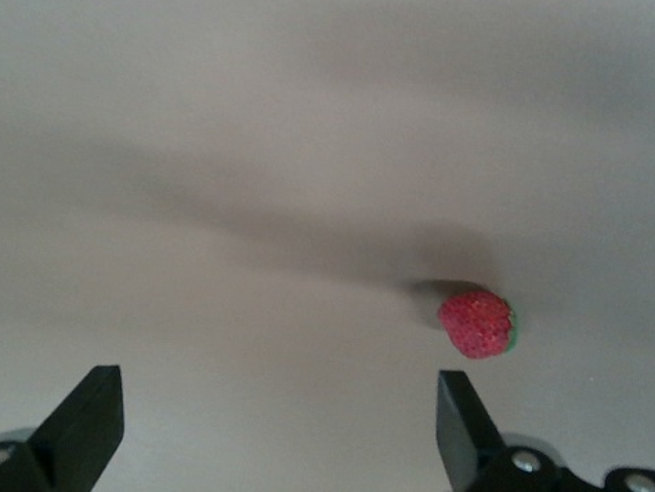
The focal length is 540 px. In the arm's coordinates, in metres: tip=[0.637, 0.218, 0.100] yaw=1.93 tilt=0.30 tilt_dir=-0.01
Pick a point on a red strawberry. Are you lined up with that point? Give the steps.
Red strawberry: pixel (477, 319)
Where the gripper would land: (318, 226)
Gap right in the image ≈ 0.075 m
Gap up in the image ≈ -0.033 m
Image right, in the arm's axes = (cos(yaw), sin(yaw)) = (cos(1.93), sin(1.93)) = (-0.352, 0.936)
Image up, in the arm's axes = (-sin(yaw), cos(yaw)) = (-0.936, -0.352)
Move = gap right × image right + gap up × image up = 0.075 × (-0.352, 0.936) + (-0.033) × (-0.936, -0.352) = (0.004, 0.082) m
Goal = tip + move = (0.637, 0.218) + (0.004, 0.082) = (0.641, 0.300) m
Length of the move = √(0.004² + 0.082²) = 0.082 m
Lined up (within 0.02 m)? 0.082 ≥ 0.02, so no
